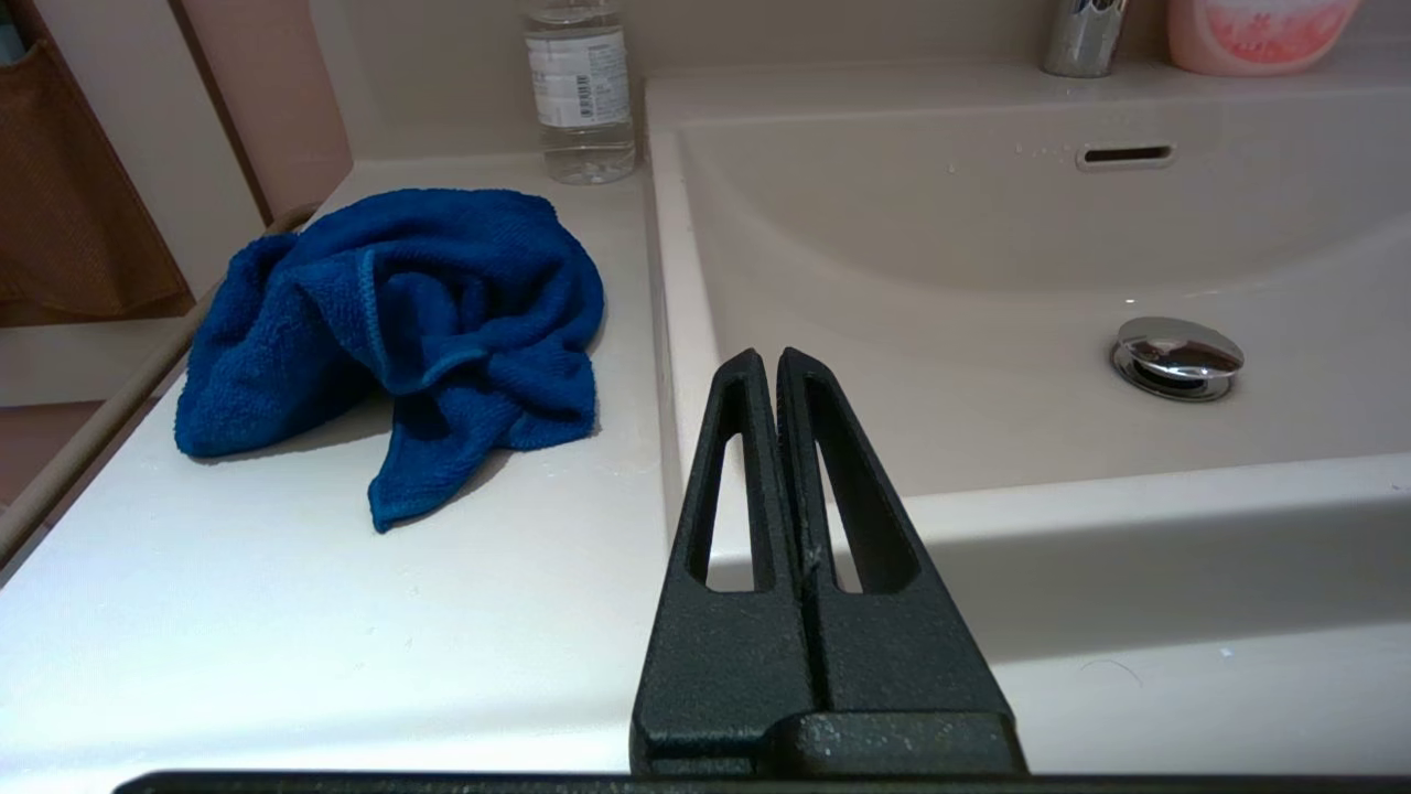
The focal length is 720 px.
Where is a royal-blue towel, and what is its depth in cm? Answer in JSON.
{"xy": [392, 330], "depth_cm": 24.3}
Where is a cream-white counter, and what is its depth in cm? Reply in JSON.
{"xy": [276, 617], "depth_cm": 21.1}
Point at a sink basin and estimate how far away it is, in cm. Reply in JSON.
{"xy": [948, 255], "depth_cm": 47.3}
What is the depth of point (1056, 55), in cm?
49.4
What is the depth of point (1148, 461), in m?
0.365
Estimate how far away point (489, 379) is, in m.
0.261
